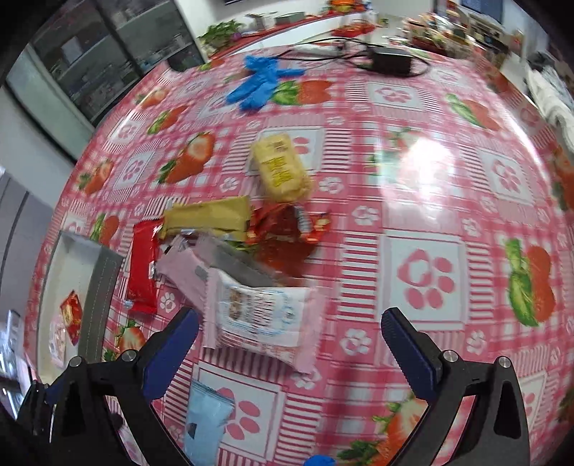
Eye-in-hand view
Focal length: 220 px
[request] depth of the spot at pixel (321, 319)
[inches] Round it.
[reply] 5
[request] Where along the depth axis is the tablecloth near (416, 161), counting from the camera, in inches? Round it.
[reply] 7
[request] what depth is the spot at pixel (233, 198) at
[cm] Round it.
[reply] 18
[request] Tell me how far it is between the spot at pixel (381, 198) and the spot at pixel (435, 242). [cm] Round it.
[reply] 6
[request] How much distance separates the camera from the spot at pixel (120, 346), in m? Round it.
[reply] 0.16
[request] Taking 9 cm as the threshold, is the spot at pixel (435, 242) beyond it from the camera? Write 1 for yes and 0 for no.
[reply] 1
